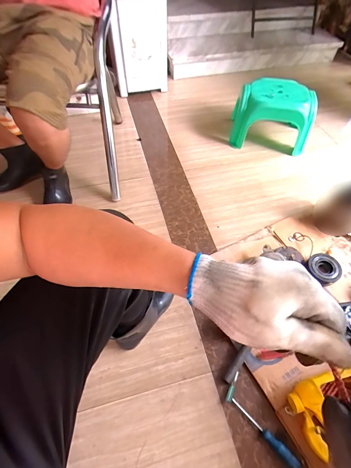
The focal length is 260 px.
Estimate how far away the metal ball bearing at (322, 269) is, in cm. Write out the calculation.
Endpoints: (313, 254), (335, 282)
Real size ≈ 11.8 cm
Size in pixels = √((335 - 313)² + (282 - 254)²) = 36 px
Depth = focal length × real size / size in pixels = 260 × 11.8 / 36 = 85.2 cm
